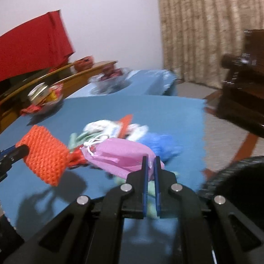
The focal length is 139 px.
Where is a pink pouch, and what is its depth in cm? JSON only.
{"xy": [122, 157], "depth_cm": 13.5}
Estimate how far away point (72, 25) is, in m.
1.20
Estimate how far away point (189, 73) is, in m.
2.20
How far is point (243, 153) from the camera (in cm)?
87.0
